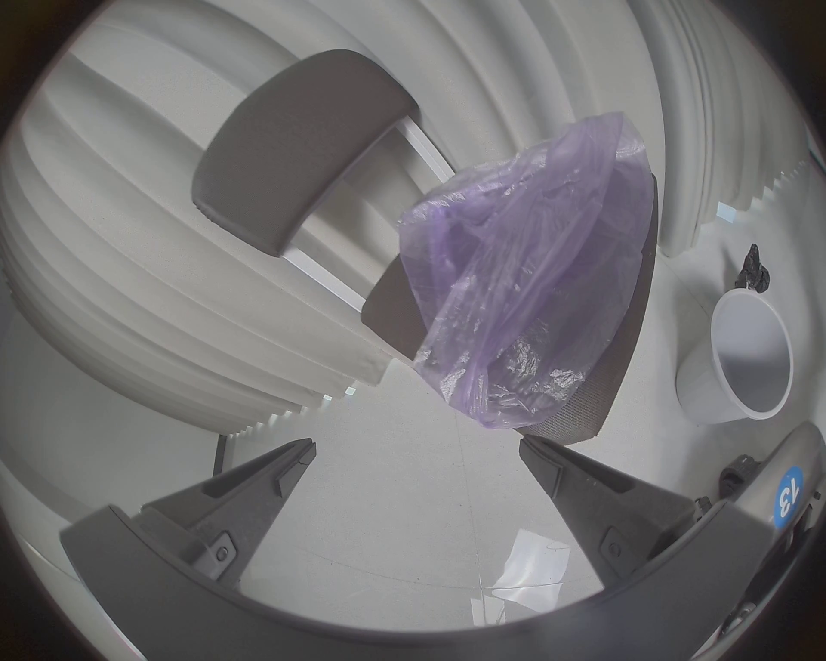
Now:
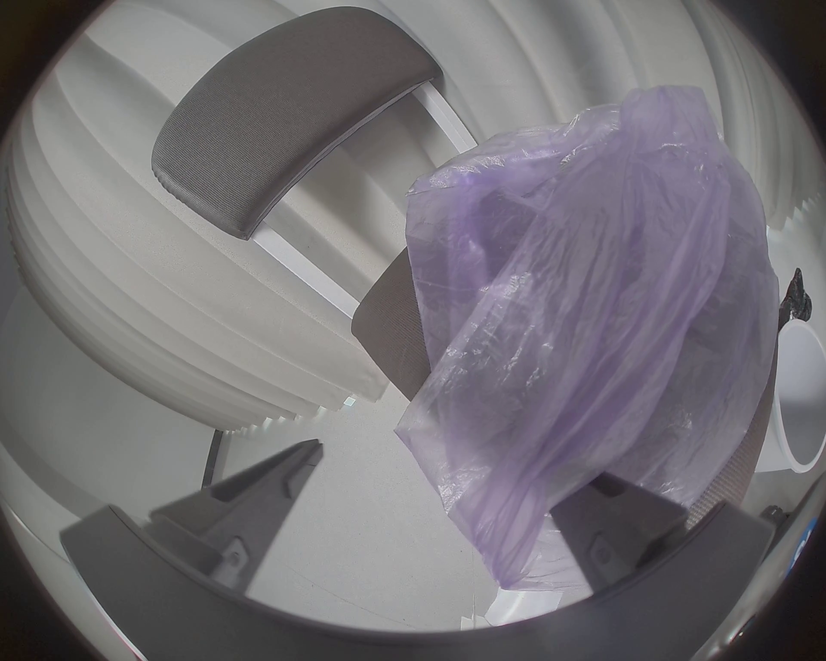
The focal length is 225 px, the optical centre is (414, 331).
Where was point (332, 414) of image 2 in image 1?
[336, 402]
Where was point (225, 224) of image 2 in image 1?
[265, 247]
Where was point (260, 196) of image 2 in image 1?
[290, 224]
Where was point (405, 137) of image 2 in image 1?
[391, 163]
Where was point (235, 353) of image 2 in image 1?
[247, 352]
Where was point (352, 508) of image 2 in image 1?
[363, 483]
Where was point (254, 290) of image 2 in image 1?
[268, 294]
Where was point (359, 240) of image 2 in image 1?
[358, 248]
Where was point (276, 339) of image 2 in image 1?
[287, 336]
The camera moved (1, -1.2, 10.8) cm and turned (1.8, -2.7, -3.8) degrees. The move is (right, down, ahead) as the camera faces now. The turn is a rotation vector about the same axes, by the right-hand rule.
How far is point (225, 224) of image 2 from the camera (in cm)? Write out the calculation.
Match in image 1: (265, 247)
Lens distortion: too large to triangulate
Depth by eye ~ 19.1 cm
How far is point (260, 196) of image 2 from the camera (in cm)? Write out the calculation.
Match in image 1: (290, 224)
Lens distortion: too large to triangulate
Depth by eye ~ 19.5 cm
